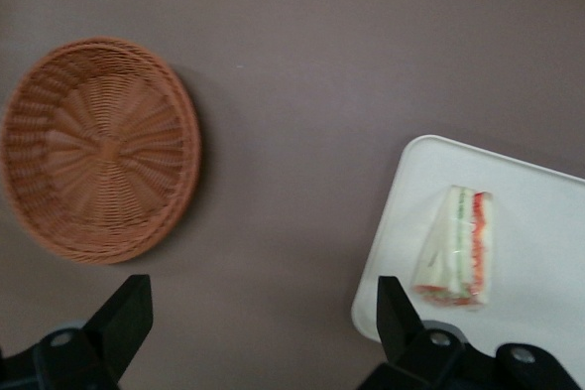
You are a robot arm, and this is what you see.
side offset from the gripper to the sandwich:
Right by 8 inches
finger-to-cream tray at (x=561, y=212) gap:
17 inches
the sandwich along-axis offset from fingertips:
11 inches
